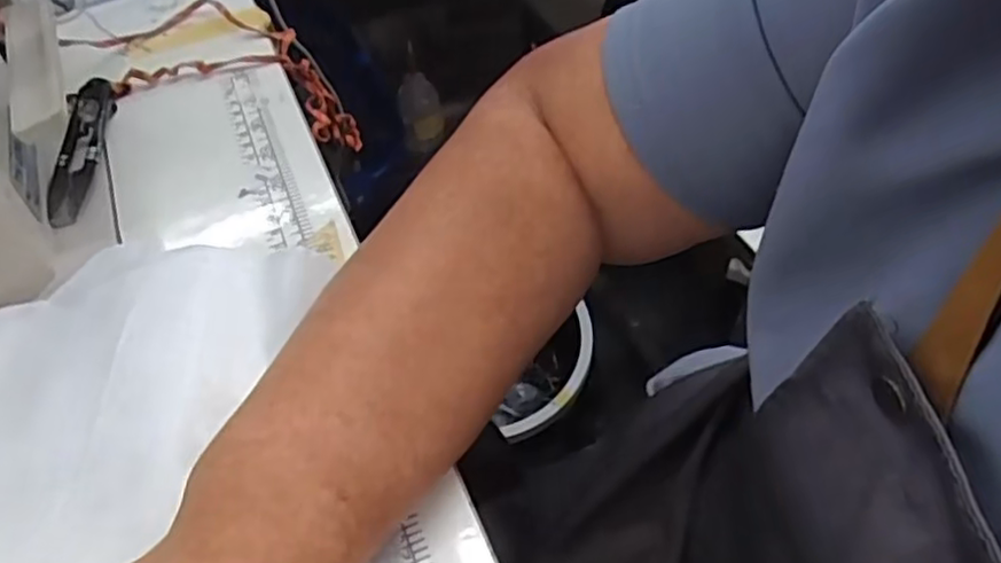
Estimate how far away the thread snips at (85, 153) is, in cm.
41.5
